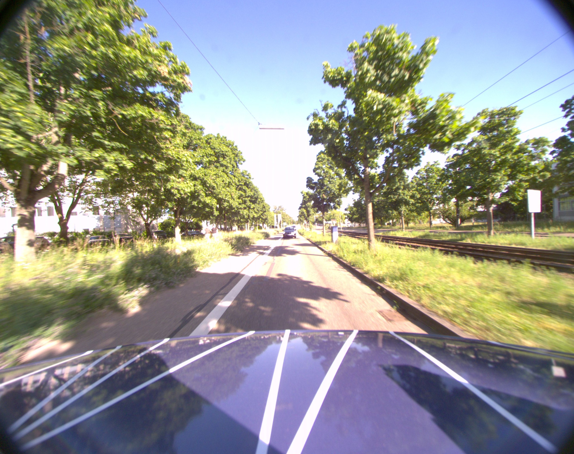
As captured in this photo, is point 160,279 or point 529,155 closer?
point 160,279

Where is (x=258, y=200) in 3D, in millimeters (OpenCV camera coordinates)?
(-4741, -4661, 32290)

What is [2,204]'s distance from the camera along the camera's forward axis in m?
16.7

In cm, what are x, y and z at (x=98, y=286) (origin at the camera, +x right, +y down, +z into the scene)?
(-380, 115, 404)

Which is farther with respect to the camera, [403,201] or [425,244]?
[403,201]

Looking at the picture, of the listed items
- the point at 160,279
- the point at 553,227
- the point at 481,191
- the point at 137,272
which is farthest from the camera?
the point at 553,227

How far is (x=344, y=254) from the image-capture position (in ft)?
30.6

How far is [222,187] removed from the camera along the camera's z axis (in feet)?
61.4

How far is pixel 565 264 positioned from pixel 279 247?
14513 mm

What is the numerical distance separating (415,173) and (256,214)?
34477mm

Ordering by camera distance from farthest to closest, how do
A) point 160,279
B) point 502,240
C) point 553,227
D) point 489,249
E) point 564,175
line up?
point 553,227 → point 564,175 → point 502,240 → point 489,249 → point 160,279

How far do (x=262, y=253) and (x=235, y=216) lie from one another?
2878cm

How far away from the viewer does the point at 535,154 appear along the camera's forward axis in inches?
512

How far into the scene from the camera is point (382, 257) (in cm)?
776

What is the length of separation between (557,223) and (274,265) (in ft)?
141

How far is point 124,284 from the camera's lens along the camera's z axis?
4.71m

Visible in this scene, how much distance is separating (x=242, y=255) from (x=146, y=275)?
719cm

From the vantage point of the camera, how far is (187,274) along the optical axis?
22.3 feet

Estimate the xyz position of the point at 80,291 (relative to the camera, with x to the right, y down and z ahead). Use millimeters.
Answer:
(-3928, 1169, 3816)

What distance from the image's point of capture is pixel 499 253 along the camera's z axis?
436 inches

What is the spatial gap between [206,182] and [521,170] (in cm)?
2192

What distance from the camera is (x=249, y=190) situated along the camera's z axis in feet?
102

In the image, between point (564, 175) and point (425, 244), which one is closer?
point (425, 244)
